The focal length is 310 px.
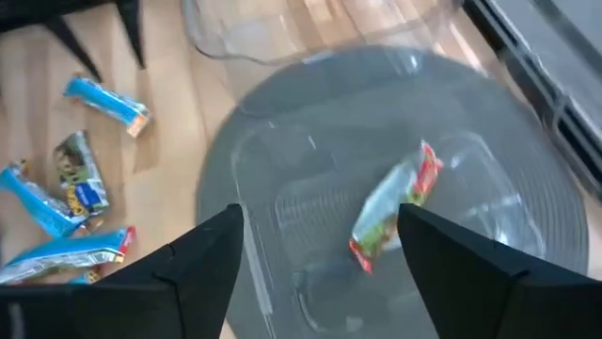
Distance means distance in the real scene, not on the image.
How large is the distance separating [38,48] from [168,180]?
29.6cm

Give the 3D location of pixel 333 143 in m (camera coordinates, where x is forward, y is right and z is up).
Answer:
(0.327, 0.035, 0.027)

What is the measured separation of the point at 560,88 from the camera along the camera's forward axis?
32.5 cm

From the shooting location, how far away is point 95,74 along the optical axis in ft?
0.84

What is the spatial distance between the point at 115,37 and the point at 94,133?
0.15 meters

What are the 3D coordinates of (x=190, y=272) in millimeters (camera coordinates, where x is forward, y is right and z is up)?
(65, -23, -22)

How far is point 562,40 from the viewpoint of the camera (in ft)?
1.15

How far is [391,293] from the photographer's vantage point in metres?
0.27

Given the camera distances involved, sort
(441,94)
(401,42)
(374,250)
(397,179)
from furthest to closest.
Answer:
(401,42) → (441,94) → (397,179) → (374,250)

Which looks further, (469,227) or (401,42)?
(401,42)

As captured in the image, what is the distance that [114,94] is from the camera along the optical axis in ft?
1.15

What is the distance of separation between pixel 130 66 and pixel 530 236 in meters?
0.49

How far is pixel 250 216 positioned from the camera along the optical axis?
30.6 centimetres

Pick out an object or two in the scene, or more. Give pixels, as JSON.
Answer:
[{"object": "red-and-green bar", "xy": [395, 209]}]

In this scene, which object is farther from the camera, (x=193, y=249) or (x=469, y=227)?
(x=469, y=227)

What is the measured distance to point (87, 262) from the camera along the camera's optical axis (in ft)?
0.92

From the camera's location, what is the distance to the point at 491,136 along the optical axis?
12.47 inches

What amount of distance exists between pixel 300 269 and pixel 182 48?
1.034 ft
